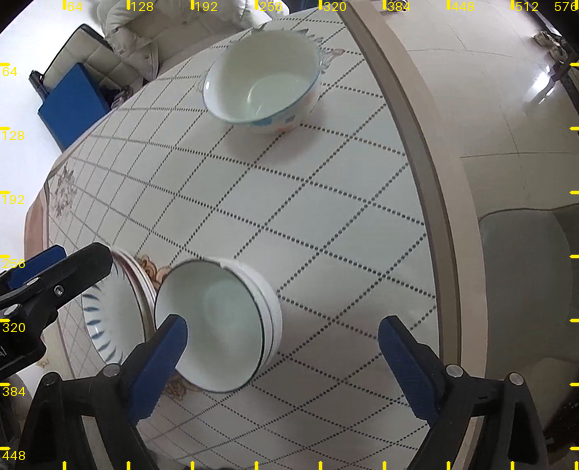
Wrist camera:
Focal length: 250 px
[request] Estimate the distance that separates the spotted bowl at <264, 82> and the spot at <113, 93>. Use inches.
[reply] 39.8 inches
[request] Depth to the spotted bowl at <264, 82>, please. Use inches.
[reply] 10.1 inches
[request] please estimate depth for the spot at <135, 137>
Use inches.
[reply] 12.6 inches
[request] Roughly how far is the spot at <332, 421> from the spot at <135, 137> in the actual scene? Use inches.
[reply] 18.7 inches
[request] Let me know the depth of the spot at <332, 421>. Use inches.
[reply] 8.5 inches
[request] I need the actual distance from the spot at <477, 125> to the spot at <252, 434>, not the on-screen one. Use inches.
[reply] 46.6 inches
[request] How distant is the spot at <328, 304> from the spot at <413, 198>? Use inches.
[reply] 5.0 inches
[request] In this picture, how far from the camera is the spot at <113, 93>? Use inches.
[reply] 30.4 inches
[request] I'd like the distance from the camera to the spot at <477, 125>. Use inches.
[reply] 28.9 inches
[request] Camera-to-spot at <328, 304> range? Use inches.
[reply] 8.9 inches
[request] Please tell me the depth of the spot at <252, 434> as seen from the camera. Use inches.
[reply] 9.5 inches
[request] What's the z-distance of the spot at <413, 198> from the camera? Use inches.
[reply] 8.2 inches
